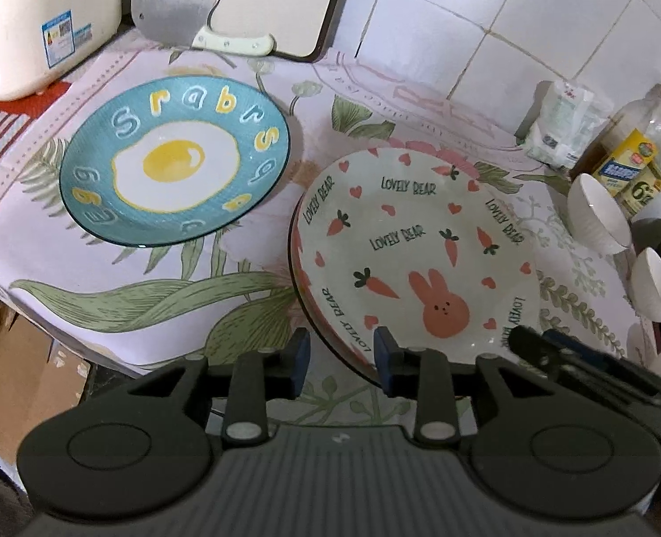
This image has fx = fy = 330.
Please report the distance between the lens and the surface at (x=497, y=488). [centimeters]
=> 4.2
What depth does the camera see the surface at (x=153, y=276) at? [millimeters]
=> 208
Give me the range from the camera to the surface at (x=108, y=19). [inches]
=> 11.1
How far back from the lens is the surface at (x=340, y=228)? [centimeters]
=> 24.2
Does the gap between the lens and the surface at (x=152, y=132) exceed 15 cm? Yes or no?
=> yes
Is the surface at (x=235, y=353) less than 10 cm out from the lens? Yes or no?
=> no
